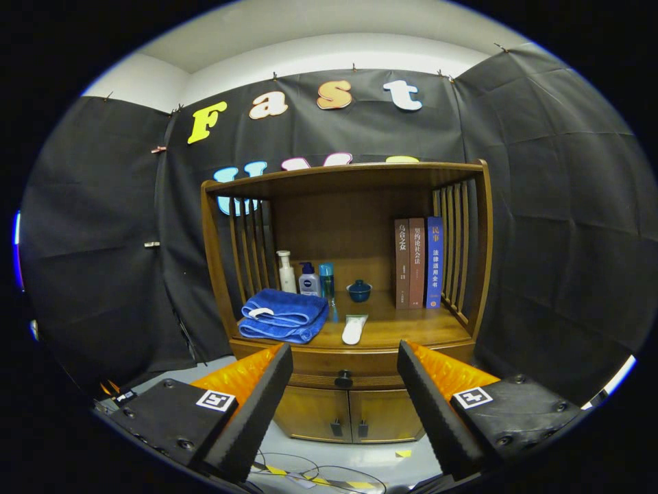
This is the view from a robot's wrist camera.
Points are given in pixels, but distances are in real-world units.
For the log: distance between point (386, 298) and point (441, 261)? -> 0.225 m
Of point (457, 280) and point (210, 364), is the latter farther from the camera? -> yes
dist point (218, 345) to point (439, 202)? -> 1.565 m
depth of point (441, 261) -> 0.513 m
Distance of point (386, 298) from the lens? -> 0.655 m
Determine the additional camera distance of point (218, 345) over point (395, 322). -> 0.764 m
Find the depth of point (439, 202). -> 0.631 m
Find the real distance, not the image one, between point (457, 280) and point (395, 322). -> 0.196 m
